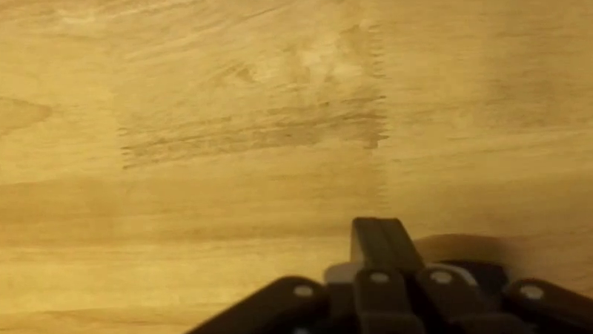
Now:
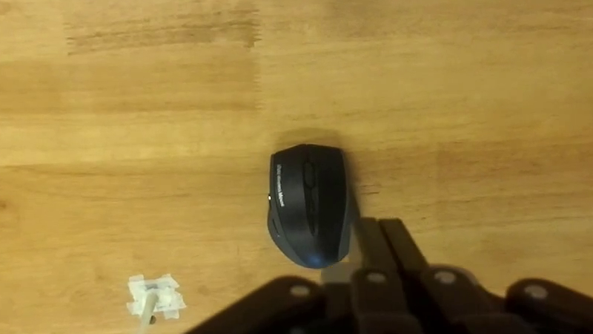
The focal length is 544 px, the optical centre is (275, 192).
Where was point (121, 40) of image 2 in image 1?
[193, 147]
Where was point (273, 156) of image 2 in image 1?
hidden
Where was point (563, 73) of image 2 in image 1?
out of view
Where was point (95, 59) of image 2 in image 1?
[158, 172]
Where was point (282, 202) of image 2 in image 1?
out of view
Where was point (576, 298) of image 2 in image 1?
on the gripper
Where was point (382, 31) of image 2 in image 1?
[576, 117]
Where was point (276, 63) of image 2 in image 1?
[412, 169]
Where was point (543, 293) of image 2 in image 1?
on the gripper
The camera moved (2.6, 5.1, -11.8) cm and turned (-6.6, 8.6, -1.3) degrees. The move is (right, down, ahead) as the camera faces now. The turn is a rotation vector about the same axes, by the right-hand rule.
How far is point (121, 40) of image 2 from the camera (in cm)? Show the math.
Match in image 1: (193, 147)
Lens distortion: small
Without the rotation = (193, 147) rotated by (6.6, -8.6, 1.3) degrees = (106, 77)
Shift in y = 77 − 40 = 37 px
Pixels from centre = 77 − 192 = -115 px
Depth = (focal length × move down − pixels from centre × move ahead) / shift = (544 × 5.1 − (-115) × (-11.8)) / 37 = (2774.4 − 1357) / 37 = 1417.4 / 37 = 38.3 cm
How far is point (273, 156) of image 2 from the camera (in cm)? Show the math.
Match in image 1: hidden, so can't triangulate
Estimated depth ≈ 39.6 cm
